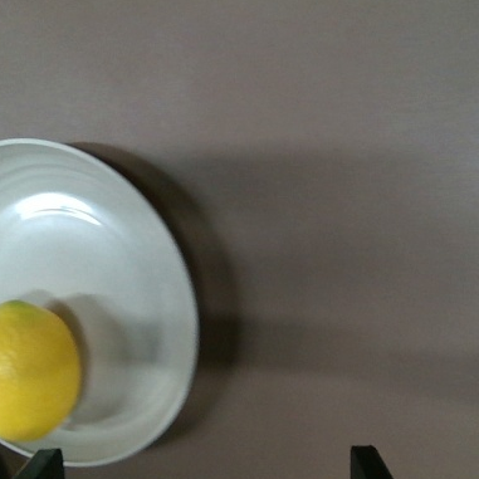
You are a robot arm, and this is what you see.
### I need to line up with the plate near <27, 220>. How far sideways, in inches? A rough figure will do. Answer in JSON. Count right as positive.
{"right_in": -5}

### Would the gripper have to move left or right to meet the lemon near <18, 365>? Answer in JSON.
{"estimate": "left"}

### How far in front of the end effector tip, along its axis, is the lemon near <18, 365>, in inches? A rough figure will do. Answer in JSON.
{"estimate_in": 4}

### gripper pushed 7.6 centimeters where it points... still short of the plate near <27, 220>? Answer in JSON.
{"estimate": true}

